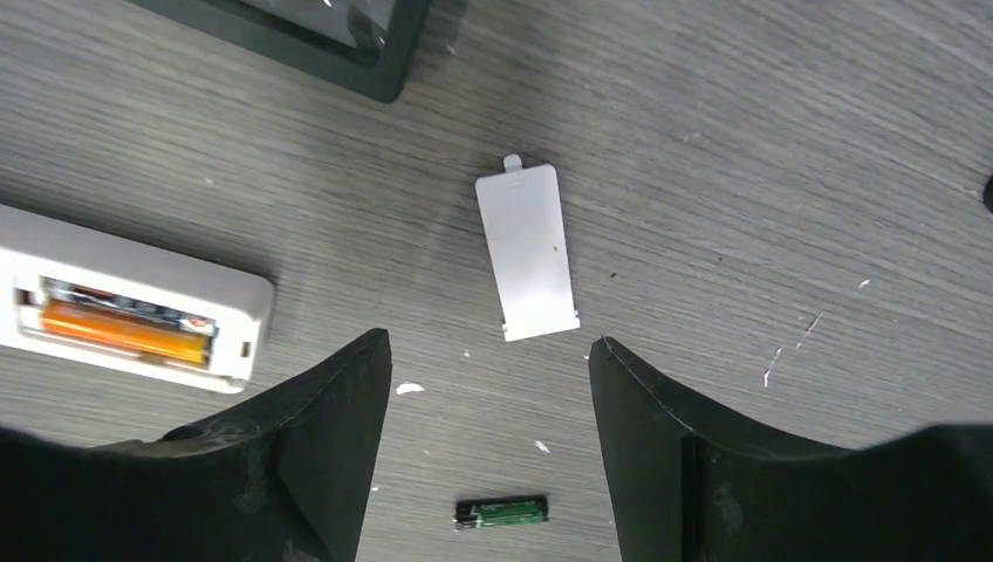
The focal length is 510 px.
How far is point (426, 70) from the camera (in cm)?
13.2
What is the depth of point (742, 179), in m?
0.156
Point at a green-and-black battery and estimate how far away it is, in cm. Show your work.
Position in the image: (512, 509)
Edges: (454, 515), (547, 507)
Apparent size = √((547 - 454)² + (515 - 507)²) = 93 px
True size ≈ 4.3 cm
Distance = focal length × true size / apparent size = 510 × 4.3 / 93 = 23.6 cm
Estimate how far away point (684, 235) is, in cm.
16.5
